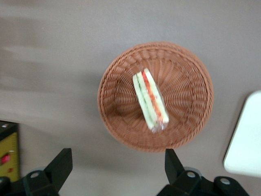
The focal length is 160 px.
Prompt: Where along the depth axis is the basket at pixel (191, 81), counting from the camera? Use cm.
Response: 42.5 centimeters.

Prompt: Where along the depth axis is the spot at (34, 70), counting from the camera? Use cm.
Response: 44.7 centimeters.

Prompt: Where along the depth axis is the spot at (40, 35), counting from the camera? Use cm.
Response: 42.2 centimeters.

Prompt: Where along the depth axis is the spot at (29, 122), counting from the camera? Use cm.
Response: 49.2 centimeters.

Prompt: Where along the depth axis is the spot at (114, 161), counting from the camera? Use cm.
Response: 52.1 centimeters.

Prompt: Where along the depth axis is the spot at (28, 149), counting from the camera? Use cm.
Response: 51.9 centimeters.

